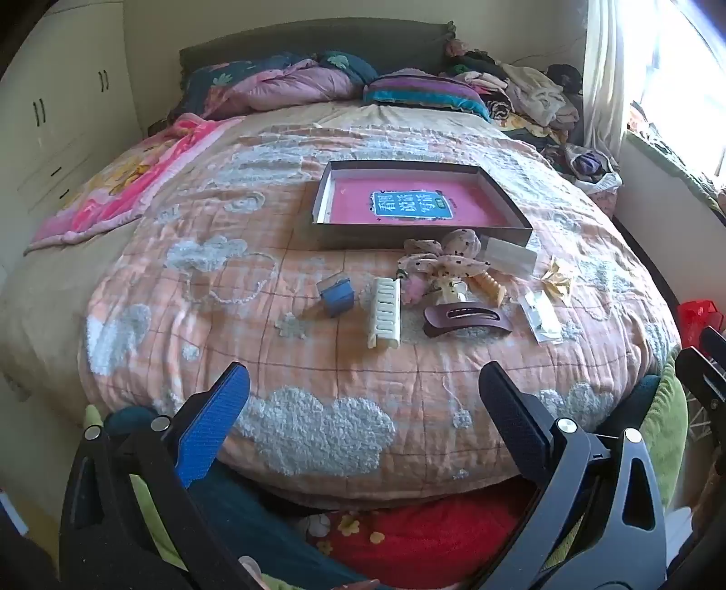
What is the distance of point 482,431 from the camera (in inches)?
8.79

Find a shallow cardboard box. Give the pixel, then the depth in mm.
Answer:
[422,236], 339 mm

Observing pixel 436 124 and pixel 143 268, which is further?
pixel 436 124

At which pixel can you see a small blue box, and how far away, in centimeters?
[336, 295], 26.1 centimeters

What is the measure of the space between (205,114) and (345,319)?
1.399 m

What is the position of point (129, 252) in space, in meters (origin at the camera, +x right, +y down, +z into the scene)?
(-0.416, -0.066, 0.368)

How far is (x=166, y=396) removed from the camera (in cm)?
22.5

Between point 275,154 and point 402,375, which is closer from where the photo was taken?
point 402,375

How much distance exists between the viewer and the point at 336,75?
3.583 feet

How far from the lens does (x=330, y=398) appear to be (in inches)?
9.34

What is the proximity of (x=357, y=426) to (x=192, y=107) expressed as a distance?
1.568m

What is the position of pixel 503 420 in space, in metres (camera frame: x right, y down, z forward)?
(0.051, 0.047, 0.083)

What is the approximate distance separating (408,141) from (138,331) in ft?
2.445

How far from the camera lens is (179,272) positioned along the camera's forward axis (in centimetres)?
32.8

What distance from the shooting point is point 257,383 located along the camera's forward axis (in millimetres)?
243

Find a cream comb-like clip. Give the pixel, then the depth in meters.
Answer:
(385, 312), 0.256 meters

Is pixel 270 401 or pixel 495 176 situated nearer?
pixel 270 401

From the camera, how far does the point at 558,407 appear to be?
8.84 inches

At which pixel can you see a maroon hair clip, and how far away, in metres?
(468, 320), 0.267 metres

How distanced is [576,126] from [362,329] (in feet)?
6.780

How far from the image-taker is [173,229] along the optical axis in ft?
1.328

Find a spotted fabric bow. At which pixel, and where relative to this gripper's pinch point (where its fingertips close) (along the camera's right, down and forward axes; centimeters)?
(439,259), offset (8.3, -6.6, 16.1)
